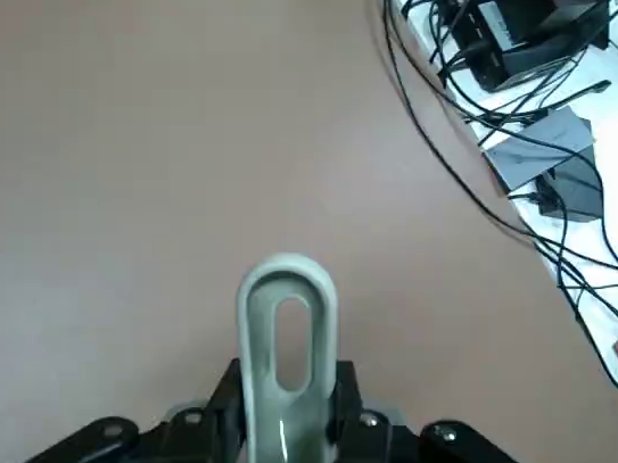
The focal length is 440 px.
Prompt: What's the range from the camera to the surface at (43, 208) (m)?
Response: 0.384m from the camera.

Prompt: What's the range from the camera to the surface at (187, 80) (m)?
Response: 0.462m from the camera.

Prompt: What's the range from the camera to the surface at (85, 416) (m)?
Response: 0.355m from the camera.

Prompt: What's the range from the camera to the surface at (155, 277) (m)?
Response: 0.402m from the camera.

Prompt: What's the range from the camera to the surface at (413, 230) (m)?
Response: 0.513m from the camera.

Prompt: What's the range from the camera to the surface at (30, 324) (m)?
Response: 0.359m from the camera.

